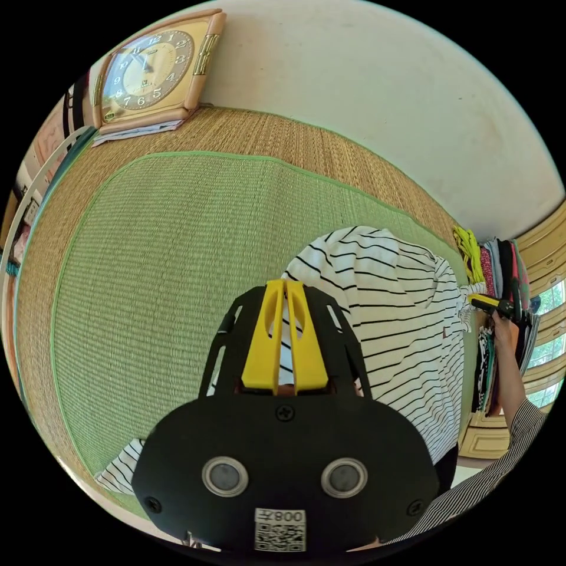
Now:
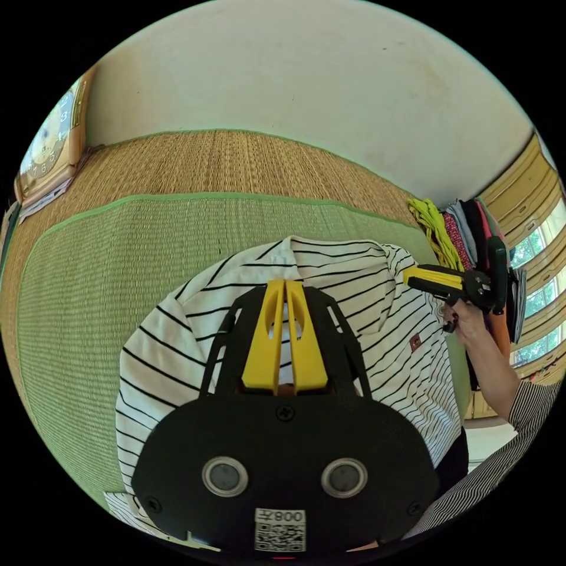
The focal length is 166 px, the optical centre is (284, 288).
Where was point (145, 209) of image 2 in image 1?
[286, 173]
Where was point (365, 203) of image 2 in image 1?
[423, 220]
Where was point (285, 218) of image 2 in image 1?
[377, 214]
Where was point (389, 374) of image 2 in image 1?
[427, 344]
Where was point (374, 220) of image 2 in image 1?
[428, 234]
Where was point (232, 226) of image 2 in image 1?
[348, 207]
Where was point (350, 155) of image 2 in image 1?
[416, 177]
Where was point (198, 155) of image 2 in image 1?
[314, 146]
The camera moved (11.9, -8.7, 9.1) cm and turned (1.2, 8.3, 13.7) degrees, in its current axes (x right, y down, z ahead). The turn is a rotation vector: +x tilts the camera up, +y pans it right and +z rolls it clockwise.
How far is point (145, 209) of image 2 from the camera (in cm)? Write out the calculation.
Same point in image 1: (286, 173)
Lens distortion: too large to triangulate
Estimated depth ≈ 17.9 cm
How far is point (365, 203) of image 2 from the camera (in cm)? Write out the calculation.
Same point in image 1: (423, 220)
Lens distortion: too large to triangulate
Estimated depth ≈ 39.2 cm
